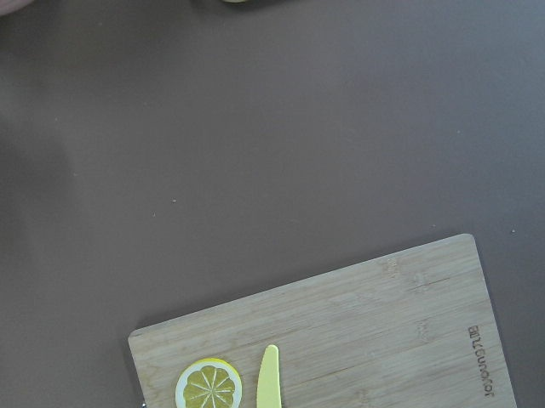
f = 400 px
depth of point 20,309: 36 centimetres
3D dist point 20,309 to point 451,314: 40 centimetres
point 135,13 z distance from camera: 37 centimetres
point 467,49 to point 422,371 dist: 32 centimetres
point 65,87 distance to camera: 36 centimetres
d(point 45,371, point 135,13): 34 centimetres
